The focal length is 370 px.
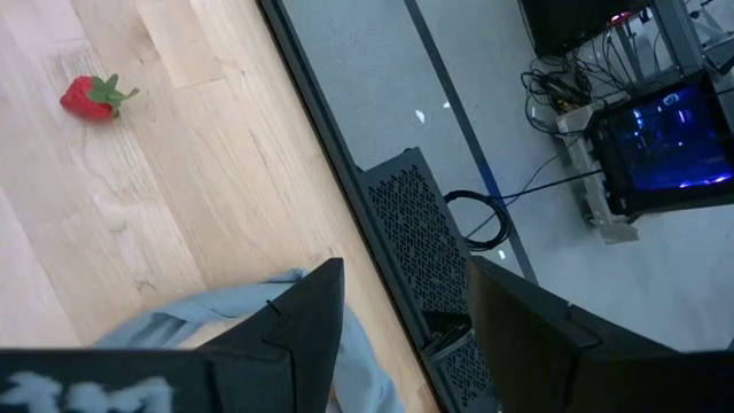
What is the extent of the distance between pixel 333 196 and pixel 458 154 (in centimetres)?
139.9

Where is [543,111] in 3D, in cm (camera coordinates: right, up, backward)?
(98.0, 54.1, -205.8)

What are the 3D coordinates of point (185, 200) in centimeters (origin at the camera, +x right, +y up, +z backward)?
(-16.2, 0.8, -33.0)

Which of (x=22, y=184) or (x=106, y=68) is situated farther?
(x=106, y=68)

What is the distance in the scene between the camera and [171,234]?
32.0 centimetres

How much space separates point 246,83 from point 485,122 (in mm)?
1643

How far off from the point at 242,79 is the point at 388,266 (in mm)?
244

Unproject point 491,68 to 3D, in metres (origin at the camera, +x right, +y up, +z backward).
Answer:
(0.647, 0.731, -1.923)

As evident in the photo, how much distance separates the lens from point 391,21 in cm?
165.0

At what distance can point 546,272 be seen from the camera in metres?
1.858

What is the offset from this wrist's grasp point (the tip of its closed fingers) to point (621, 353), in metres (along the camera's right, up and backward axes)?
(0.027, -0.003, 0.054)

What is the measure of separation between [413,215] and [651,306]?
2.301 meters

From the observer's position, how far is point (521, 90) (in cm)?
201.1

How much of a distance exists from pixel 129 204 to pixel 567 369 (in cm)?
34.1

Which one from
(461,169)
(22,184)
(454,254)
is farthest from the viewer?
(461,169)

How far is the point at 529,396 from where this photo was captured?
7.2 cm

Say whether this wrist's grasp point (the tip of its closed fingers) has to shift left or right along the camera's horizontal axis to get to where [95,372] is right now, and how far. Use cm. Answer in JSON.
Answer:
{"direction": "left", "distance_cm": 3.6}

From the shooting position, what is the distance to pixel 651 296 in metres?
2.287

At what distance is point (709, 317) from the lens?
259.4 cm

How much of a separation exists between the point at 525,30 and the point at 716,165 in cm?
116.7

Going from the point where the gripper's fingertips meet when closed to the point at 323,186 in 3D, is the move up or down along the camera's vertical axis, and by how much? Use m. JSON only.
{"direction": "up", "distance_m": 0.042}

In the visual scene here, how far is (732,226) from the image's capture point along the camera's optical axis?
2.971 metres

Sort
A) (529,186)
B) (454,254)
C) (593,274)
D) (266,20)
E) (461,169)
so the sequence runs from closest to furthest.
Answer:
(266,20), (454,254), (461,169), (529,186), (593,274)

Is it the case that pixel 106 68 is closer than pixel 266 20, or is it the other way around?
pixel 106 68

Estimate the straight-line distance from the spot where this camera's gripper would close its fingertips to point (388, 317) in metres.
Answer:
0.312

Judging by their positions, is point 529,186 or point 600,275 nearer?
point 529,186

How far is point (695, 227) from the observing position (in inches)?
105.85
